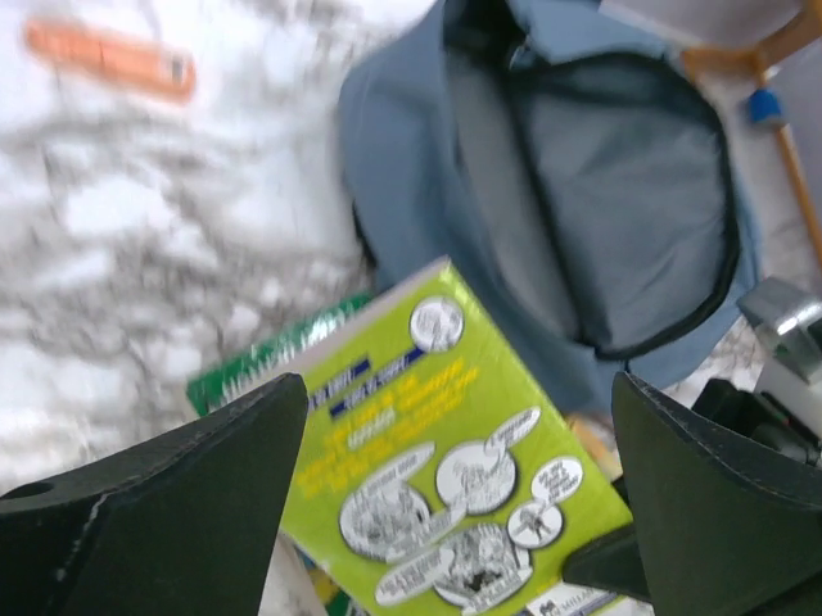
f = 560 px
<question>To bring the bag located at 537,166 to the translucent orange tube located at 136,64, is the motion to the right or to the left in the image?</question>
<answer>left</answer>
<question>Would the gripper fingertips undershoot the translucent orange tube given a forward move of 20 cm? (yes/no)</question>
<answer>yes</answer>
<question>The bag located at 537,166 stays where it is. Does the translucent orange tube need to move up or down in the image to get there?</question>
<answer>down</answer>
